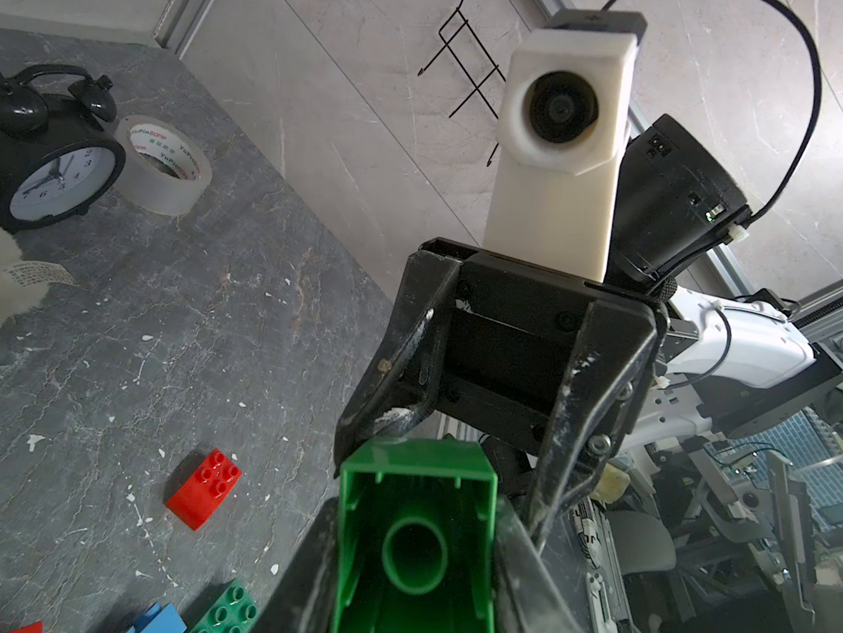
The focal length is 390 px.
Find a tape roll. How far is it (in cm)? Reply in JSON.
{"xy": [164, 179], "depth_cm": 42.3}
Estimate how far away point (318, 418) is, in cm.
46.8
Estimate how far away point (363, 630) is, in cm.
7.4
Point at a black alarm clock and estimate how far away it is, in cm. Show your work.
Pixel: (35, 160)
Edges: (18, 73), (48, 224)
Size in pixels = sqrt((48 - 18)^2 + (224 - 73)^2) = 154 px
Actual size: about 11.6 cm
Distance = focal length * actual size / size in pixels = 390 * 11.6 / 154 = 29.4 cm
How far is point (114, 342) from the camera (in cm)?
34.4
